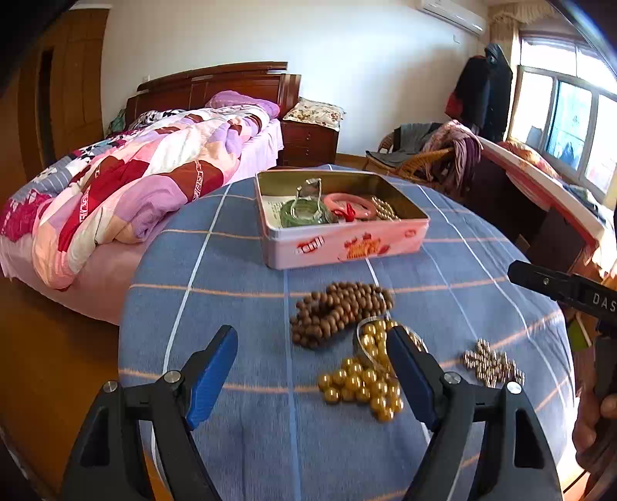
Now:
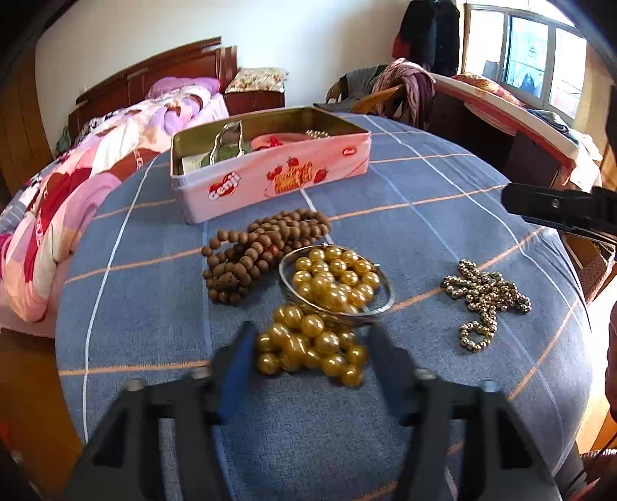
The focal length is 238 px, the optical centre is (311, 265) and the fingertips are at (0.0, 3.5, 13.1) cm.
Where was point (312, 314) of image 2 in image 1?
[370, 368]
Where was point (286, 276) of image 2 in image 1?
[359, 339]
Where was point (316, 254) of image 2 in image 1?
[380, 325]
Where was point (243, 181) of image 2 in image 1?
[325, 244]
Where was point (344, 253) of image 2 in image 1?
[399, 327]
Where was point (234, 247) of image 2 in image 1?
[319, 305]
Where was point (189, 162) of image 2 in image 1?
[267, 203]
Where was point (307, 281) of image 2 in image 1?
[372, 345]
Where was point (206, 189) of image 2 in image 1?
[295, 245]
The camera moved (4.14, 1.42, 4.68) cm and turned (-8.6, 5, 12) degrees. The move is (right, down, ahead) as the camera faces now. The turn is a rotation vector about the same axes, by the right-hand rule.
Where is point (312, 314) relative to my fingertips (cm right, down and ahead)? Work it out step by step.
Same point in image 1: (370, 368)
Lens distortion: too large to triangulate
Depth ≈ 11.1 cm
Right of the camera = (x − centre x) × depth ÷ focal length = (312 − 311) × 11.1 ÷ 238 = 0.0 cm
Down from the camera = (y − centre y) × depth ÷ focal length = (314 − 265) × 11.1 ÷ 238 = 2.3 cm
Offset = (right, down, depth) − fingertips = (0.0, 2.3, 11.1) − (0.0, 3.5, 13.1) = (0.0, -1.2, -2.0) cm
Would closing now pinch that exact spot? maybe
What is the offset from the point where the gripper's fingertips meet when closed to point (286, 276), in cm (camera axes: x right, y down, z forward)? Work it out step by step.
Same point in image 1: (359, 339)
Lens distortion: small
With the camera's turn undone = (359, 339) rotated by (8.6, -5, -12) degrees = (347, 292)
Disparity in x = 347 − 286 = 61 px
Pixels from centre = 347 − 311 = 36 px
Depth = (focal length × move right − pixels from centre × move ahead) ÷ disparity = (238 × 4.14 − 36 × 4.68) ÷ 61 = (985.32 − 168.48) ÷ 61 = 816.84 ÷ 61 = 13.4 cm
Right of the camera = (x − centre x) × depth ÷ focal length = (286 − 311) × 13.4 ÷ 238 = -1.4 cm
Down from the camera = (y − centre y) × depth ÷ focal length = (276 − 265) × 13.4 ÷ 238 = 0.6 cm
Offset = (right, down, depth) − fingertips = (-1.4, 0.6, 13.4) − (0.0, 3.5, 13.1) = (-1.4, -2.9, 0.3) cm
Would closing now pinch that exact spot? no
